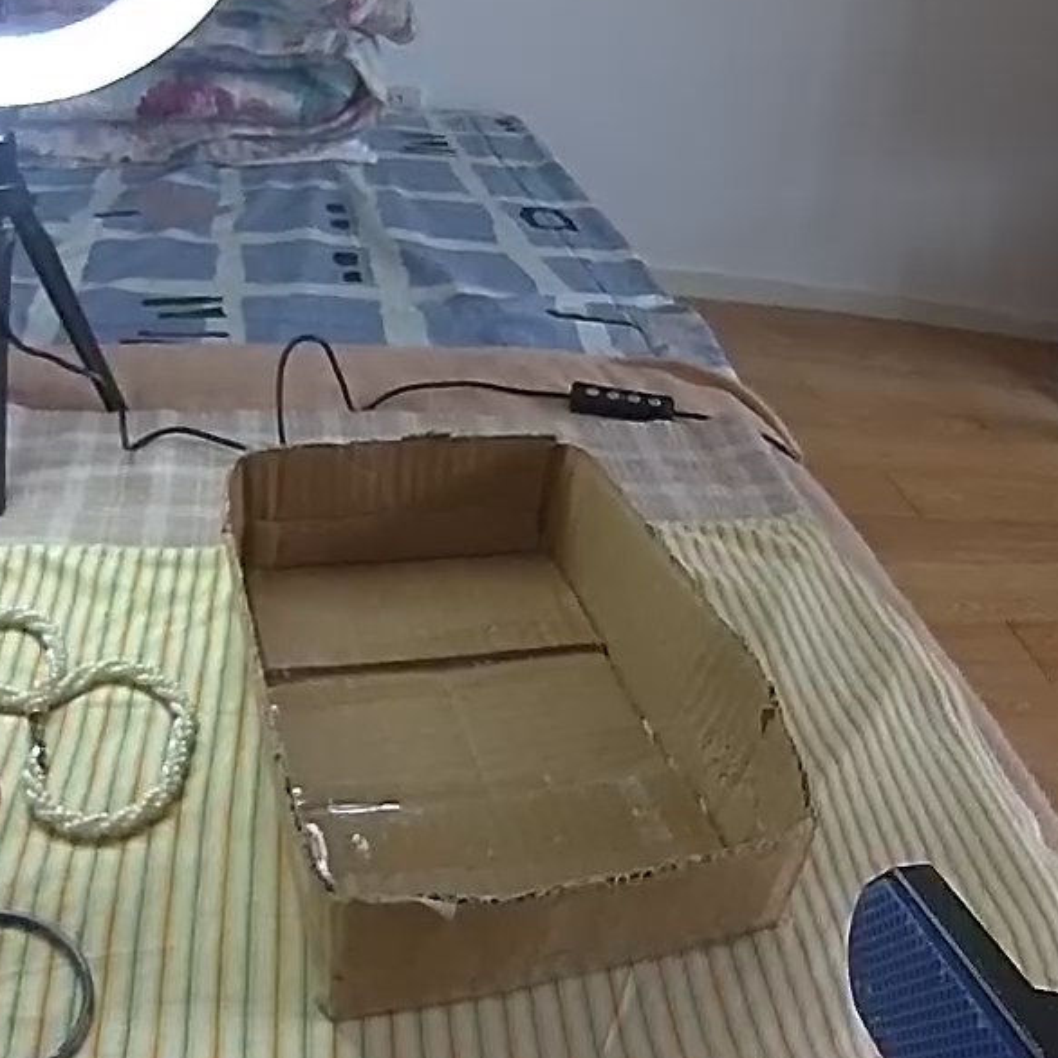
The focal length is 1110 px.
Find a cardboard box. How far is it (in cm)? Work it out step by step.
Position in the image: (542, 766)
Edges: (269, 743), (749, 652)
Size in pixels = sqrt((749 - 269)**2 + (743 - 652)**2) = 489 px
True size ~ 18.8 cm
Depth = focal length * true size / size in pixels = 1110 * 18.8 / 489 = 42.7 cm
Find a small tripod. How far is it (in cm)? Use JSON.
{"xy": [0, 212], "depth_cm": 55.1}
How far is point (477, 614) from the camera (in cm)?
50.1
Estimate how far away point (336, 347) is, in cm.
76.0
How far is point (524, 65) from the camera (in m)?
1.682
